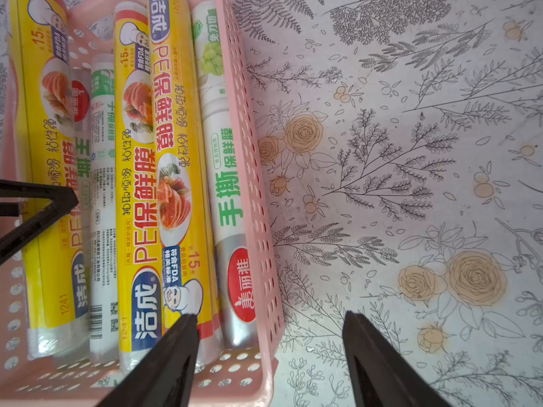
Which is closer to your fingertips, the pale-pink basket at [20, 382] or the PE-marked yellow roll at [190, 294]? Return JSON. -> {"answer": "PE-marked yellow roll"}
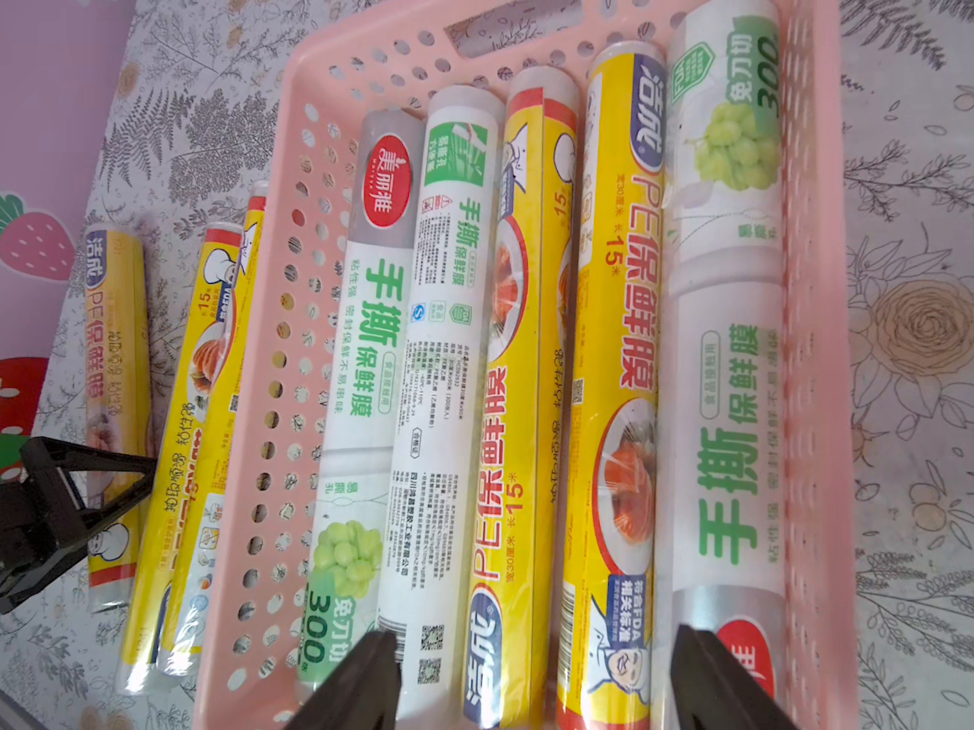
Which is closer to your fingertips, the PE-marked yellow roll at [206, 350] or the pale-pink basket at [383, 58]? Return JSON. -> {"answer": "pale-pink basket"}
